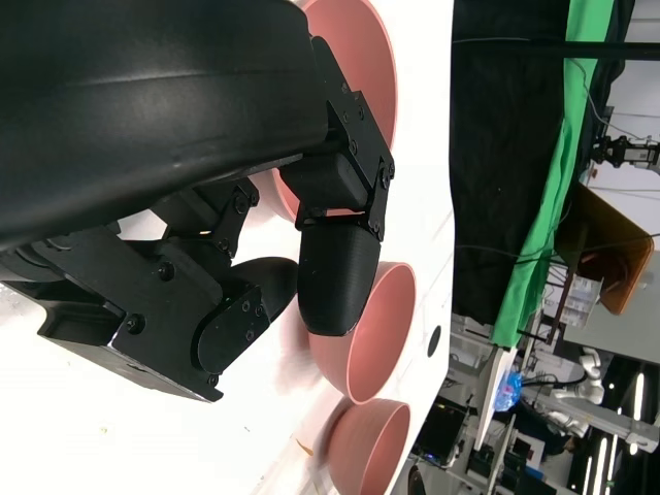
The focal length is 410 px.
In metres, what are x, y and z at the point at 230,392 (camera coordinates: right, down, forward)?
(-0.069, 0.095, 0.268)

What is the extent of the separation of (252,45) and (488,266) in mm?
1012

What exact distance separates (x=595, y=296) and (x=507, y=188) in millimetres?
369

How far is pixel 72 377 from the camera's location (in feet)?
0.559

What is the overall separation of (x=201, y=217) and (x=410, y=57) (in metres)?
0.321

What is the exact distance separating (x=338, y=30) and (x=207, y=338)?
209 millimetres

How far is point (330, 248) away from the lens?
0.127 metres

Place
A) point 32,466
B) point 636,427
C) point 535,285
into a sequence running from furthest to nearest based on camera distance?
1. point 636,427
2. point 535,285
3. point 32,466

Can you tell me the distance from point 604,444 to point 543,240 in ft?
14.996

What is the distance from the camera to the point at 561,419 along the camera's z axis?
2421 millimetres

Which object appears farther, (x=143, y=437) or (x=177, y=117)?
(x=143, y=437)

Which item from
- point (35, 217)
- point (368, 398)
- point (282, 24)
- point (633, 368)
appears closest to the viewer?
point (35, 217)

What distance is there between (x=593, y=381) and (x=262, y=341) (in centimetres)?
257.8

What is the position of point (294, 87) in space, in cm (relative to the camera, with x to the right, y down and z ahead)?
(-0.8, -3.3, 8.3)

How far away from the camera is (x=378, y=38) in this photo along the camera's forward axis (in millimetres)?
235

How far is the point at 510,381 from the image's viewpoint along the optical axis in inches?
57.95

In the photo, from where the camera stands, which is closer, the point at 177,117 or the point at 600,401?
the point at 177,117

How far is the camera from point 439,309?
70.3cm

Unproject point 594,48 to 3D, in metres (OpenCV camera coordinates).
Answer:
(0.415, -0.319, 0.648)

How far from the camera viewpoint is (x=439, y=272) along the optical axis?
64.5 centimetres

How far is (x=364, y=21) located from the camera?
0.227 meters

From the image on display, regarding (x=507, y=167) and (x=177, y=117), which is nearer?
(x=177, y=117)

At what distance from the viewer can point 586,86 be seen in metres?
0.762
